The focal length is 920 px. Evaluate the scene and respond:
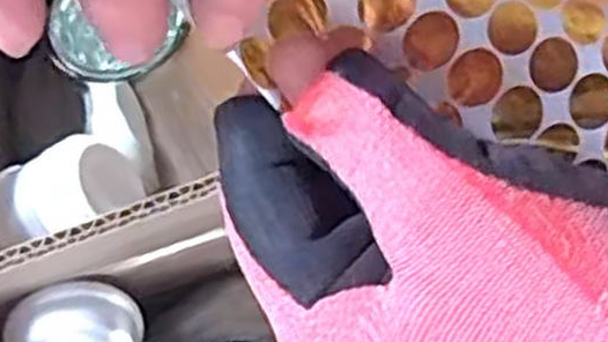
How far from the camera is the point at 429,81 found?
202 mm

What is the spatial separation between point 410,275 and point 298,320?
0.090 feet

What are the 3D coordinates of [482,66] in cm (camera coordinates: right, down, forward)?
(4.0, -2.4, 20.4)

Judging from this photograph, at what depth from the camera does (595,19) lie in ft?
0.706

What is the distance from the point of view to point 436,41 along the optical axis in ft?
0.665

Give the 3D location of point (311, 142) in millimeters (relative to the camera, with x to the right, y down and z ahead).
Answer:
(2, -6, 183)

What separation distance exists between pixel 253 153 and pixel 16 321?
15.3cm

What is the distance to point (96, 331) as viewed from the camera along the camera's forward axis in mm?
305

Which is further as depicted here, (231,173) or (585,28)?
(585,28)

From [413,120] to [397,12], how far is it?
0.119ft

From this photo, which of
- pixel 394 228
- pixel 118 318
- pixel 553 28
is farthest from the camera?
pixel 118 318

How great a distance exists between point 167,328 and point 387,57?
0.560ft

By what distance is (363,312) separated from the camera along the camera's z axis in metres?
0.181

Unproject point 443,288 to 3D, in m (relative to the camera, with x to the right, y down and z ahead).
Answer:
(0.026, 0.021, 0.168)

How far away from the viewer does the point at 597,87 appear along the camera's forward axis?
0.695 ft

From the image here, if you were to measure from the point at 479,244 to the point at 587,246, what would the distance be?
0.021 m

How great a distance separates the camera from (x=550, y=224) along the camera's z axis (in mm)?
166

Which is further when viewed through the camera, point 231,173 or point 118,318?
point 118,318

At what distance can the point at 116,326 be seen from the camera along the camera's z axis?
0.309 m

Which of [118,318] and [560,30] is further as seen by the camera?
[118,318]

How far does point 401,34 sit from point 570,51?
42 millimetres

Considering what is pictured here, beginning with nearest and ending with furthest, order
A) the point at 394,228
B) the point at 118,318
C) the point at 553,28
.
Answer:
the point at 394,228, the point at 553,28, the point at 118,318

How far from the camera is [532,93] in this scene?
0.674 feet
